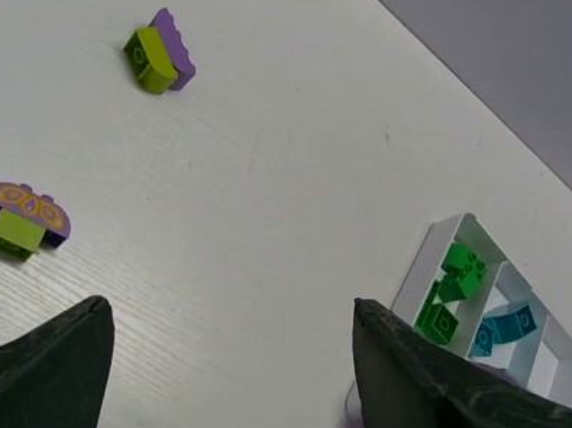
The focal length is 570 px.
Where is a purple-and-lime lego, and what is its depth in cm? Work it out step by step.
Pixel: (164, 20)
Endpoints: (160, 9), (185, 86)
Span in pixels = sqrt((185 - 160)^2 + (86 - 9)^2) = 81 px
Actual span ≈ 6.5 cm
Distance = focal length * actual span / span in pixels = 570 * 6.5 / 81 = 45.7 cm
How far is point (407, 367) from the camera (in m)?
0.096
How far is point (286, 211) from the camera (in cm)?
54.3
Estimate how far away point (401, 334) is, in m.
0.113
